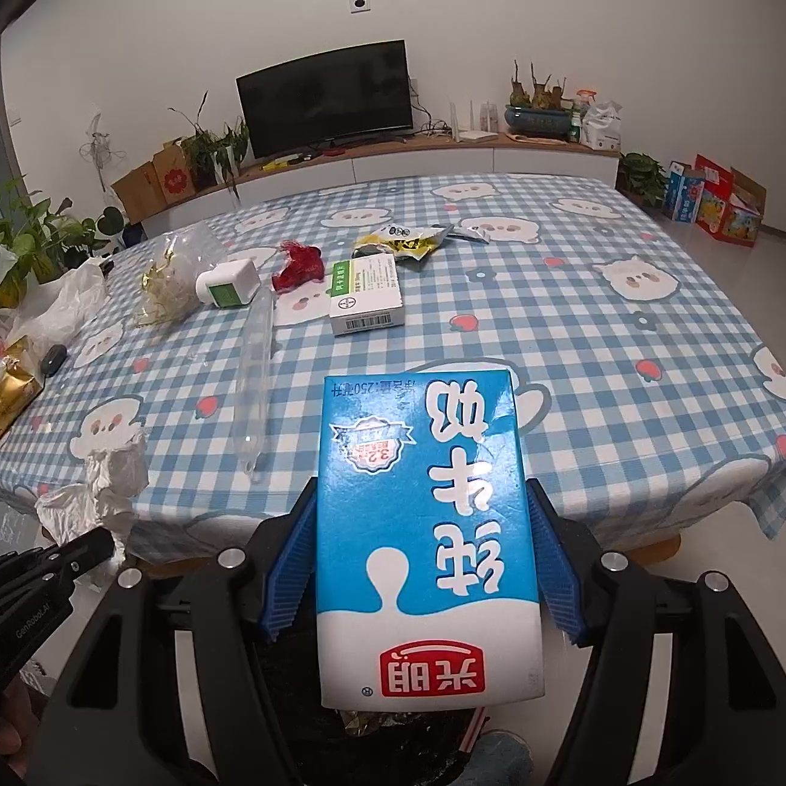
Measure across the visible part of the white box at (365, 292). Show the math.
Physical size: about 5.9 cm
Edges: (331, 299), (398, 287)
Size in the image = sqrt((398 - 331)^2 + (299 - 287)^2) = 68 px
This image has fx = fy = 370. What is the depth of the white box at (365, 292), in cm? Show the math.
Distance = focal length * physical size / size in the image = 370 * 5.9 / 68 = 32.1 cm
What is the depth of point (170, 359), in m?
0.313
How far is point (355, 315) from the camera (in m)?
0.292
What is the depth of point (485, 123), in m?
1.322
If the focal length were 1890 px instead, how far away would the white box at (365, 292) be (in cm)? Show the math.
Distance = focal length * physical size / size in the image = 1890 * 5.9 / 68 = 164.0 cm
